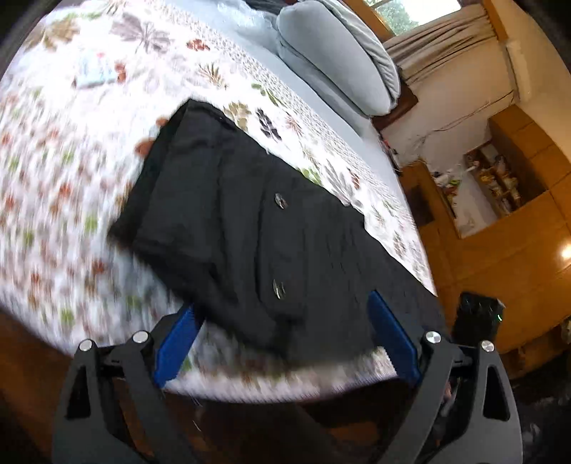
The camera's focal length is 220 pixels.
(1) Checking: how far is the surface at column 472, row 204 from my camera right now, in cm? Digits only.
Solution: 204.3
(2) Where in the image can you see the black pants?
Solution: column 271, row 228
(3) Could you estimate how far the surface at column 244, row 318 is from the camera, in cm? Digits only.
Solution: 15.9
